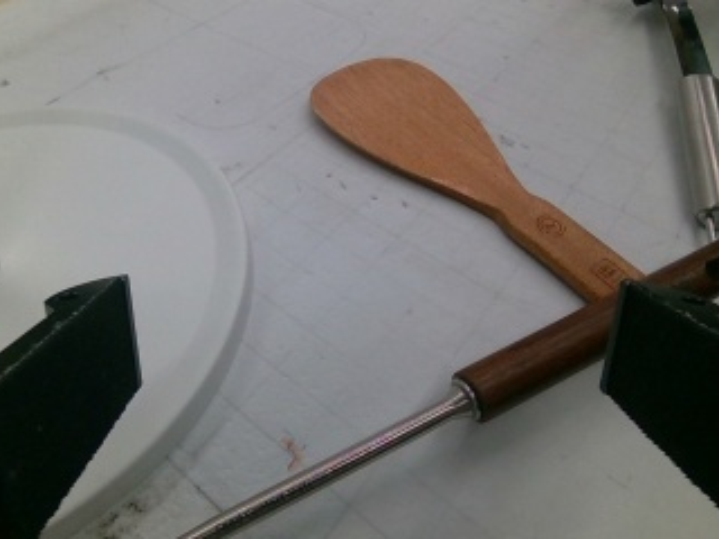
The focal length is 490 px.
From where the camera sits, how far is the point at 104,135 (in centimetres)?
22.6

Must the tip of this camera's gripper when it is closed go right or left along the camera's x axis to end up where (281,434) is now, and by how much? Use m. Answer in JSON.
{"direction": "left", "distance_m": 0.026}

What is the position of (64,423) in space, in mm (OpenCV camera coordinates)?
(-43, 23, 68)

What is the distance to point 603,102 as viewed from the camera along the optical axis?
286 mm

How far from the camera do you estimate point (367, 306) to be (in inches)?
7.51

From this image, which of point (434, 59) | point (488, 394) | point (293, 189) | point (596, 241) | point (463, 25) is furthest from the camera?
point (463, 25)

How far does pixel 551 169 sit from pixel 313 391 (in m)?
0.164

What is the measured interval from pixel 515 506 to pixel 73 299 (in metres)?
0.138

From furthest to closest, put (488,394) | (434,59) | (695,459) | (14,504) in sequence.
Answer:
(434,59) > (488,394) > (695,459) > (14,504)

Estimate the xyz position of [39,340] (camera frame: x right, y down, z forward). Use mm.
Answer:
(-45, 10, 65)

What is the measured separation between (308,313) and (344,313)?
1.4 centimetres

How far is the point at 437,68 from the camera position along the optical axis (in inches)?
11.67

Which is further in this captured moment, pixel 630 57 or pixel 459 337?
pixel 630 57

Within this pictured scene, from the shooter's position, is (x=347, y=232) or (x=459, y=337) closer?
(x=459, y=337)

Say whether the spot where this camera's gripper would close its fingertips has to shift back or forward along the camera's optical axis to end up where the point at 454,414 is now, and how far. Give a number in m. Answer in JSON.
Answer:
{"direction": "forward", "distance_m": 0.036}

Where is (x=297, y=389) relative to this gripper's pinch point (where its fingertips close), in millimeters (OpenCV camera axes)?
(-22, 35, 54)

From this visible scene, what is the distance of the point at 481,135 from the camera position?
24.8 cm

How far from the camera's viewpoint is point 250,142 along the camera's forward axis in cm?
24.5

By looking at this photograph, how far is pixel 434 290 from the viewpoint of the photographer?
7.80 inches

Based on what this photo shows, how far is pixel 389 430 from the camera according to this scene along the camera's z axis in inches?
5.89

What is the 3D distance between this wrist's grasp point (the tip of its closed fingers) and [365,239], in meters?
0.100

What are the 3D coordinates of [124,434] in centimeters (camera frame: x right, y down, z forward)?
(-7.2, 5.0, 14.3)

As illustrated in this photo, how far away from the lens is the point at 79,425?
7.2 centimetres

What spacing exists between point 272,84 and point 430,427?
21.3 cm

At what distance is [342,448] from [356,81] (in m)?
0.196

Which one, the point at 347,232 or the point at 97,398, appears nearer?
the point at 97,398

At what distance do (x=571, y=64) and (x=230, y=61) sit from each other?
20.9 centimetres
